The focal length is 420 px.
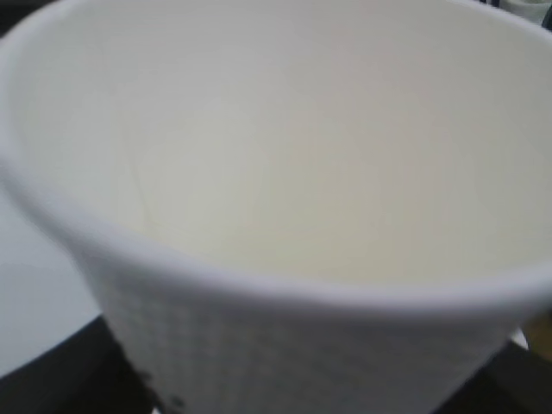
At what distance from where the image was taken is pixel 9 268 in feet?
0.969

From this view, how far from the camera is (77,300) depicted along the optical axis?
277 millimetres

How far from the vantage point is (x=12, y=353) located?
0.808 ft

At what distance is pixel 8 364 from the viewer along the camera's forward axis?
242 millimetres

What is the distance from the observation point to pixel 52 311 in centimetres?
27.0
